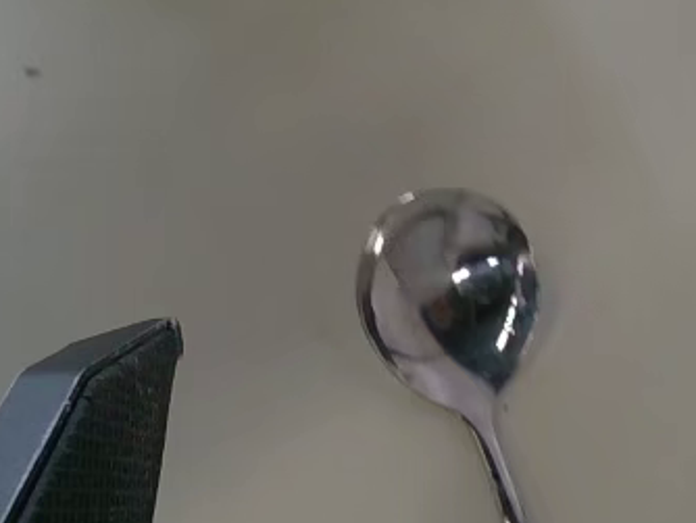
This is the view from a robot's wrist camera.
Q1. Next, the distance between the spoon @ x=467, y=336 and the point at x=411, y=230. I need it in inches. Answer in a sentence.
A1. Measured in 3D, the distance from the spoon @ x=467, y=336 to the point at x=411, y=230 is 1.3 in.

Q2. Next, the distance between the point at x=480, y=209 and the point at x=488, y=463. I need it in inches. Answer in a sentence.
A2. Measured in 3D, the distance from the point at x=480, y=209 to the point at x=488, y=463 is 2.7 in.

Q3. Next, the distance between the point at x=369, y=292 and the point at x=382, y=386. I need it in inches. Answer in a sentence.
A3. Measured in 3D, the distance from the point at x=369, y=292 to the point at x=382, y=386 is 1.0 in.

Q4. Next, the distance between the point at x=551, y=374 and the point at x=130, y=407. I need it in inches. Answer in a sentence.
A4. Measured in 3D, the distance from the point at x=551, y=374 to the point at x=130, y=407 is 5.0 in.

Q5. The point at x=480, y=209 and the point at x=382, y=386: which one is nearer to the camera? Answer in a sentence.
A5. The nearer to the camera, of the point at x=480, y=209 and the point at x=382, y=386, is the point at x=382, y=386.

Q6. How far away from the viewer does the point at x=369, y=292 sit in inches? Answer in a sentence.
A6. The estimated depth of the point at x=369, y=292 from the camera is 7.8 in.

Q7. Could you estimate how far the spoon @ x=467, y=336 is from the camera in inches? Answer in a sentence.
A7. In camera coordinates, the spoon @ x=467, y=336 has a depth of 7.6 in.

